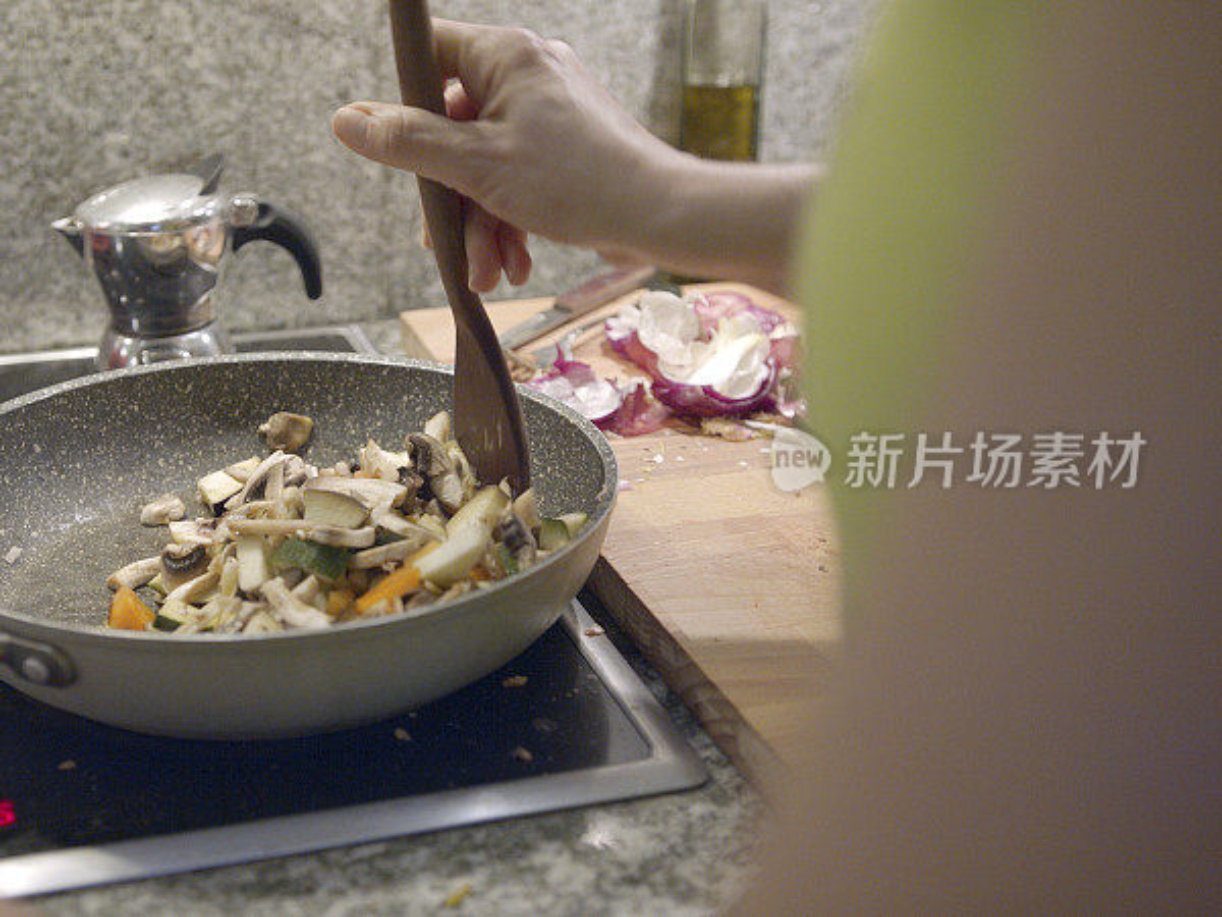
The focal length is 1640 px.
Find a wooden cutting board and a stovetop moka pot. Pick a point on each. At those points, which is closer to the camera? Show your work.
Wooden cutting board: at (707, 561), depth ≈ 69.7 cm
Stovetop moka pot: at (174, 259), depth ≈ 84.5 cm
Compare the depths: 69.7 < 84.5
Closer: wooden cutting board
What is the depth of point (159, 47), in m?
0.95
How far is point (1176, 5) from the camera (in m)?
0.39
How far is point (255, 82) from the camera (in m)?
0.97
